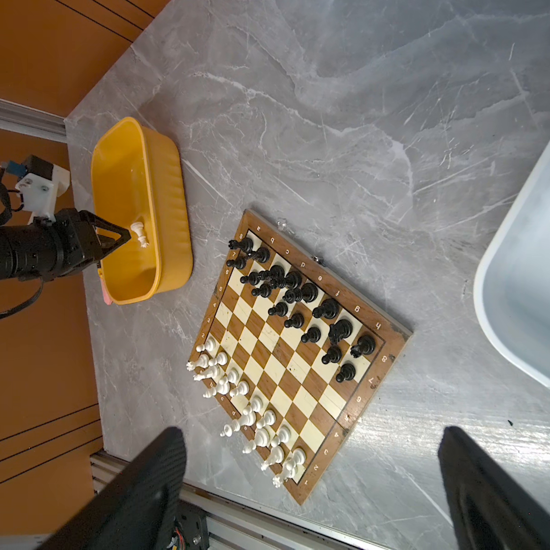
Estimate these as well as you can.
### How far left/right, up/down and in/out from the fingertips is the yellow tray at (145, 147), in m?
0.220 m left; 0.034 m up; 0.383 m forward.

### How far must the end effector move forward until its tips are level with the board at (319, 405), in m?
Roughly 0.176 m.

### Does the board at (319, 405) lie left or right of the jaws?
Right.

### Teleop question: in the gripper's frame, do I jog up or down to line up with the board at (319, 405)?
Down.

